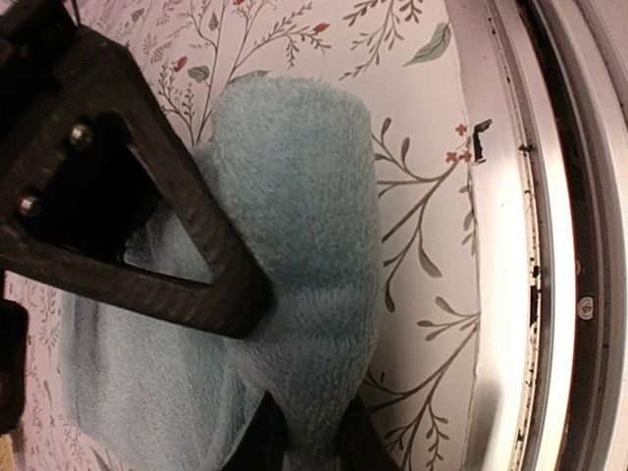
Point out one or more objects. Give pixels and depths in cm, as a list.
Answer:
- plain towel (314, 244): 8.4 cm

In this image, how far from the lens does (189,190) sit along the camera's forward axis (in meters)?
0.076

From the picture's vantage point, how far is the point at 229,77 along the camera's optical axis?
6.25 inches

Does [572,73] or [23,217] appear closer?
[23,217]

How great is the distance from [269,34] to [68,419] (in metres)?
0.305

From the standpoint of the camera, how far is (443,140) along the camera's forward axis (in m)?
0.104

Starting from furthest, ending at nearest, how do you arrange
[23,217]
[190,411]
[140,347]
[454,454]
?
[140,347] > [190,411] > [454,454] > [23,217]

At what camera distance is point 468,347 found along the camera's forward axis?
0.294ft

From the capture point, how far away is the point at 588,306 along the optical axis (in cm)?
7.7

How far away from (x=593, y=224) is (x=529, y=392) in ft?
0.184

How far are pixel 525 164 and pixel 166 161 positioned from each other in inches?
4.14

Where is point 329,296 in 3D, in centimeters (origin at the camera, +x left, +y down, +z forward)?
(-0.5, 1.6, 8.2)

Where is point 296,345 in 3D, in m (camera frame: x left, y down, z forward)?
(0.004, 0.029, 0.080)

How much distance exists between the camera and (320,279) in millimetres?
83

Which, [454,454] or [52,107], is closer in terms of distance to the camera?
[52,107]

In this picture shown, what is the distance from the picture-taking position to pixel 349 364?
0.258 feet

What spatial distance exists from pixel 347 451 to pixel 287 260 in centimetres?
4.8

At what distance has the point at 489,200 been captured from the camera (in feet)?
0.311
